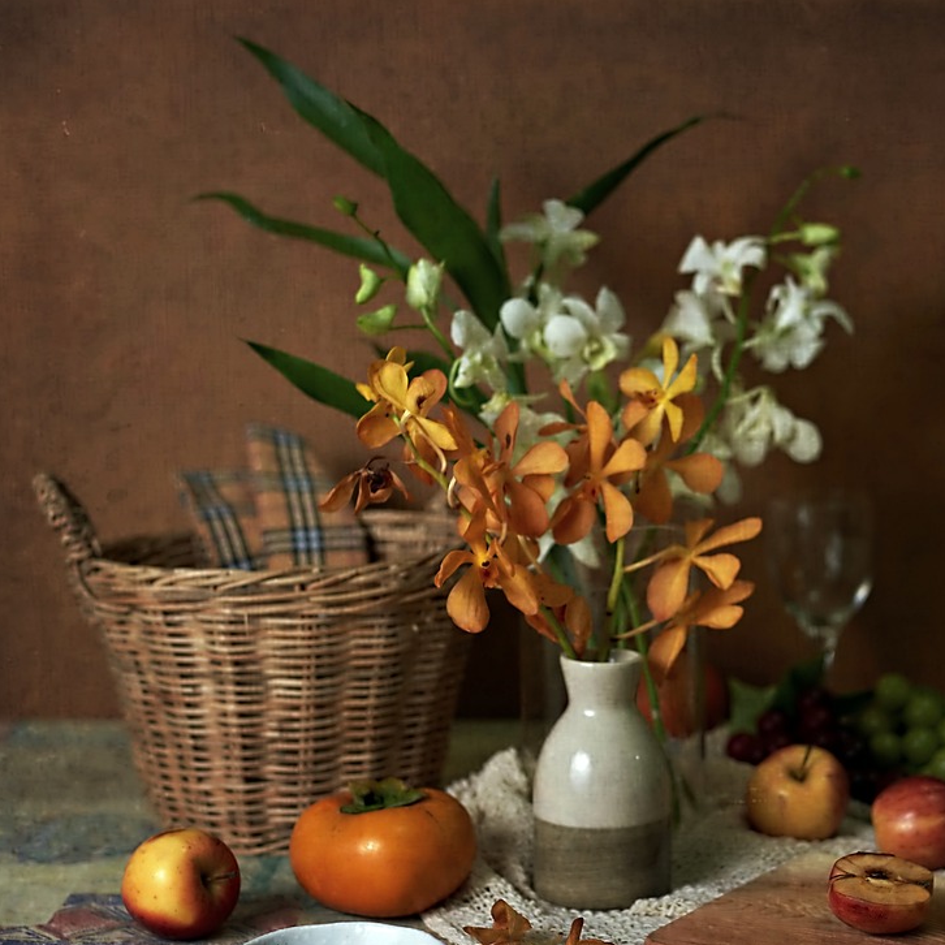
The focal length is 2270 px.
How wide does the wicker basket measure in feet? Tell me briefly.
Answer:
Just about 0.7 feet.
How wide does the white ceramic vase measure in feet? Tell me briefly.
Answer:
Just about 0.2 feet.
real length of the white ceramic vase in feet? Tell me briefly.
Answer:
Maybe 0.4 feet.
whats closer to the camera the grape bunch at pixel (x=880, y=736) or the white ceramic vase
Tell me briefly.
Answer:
The white ceramic vase is closest.
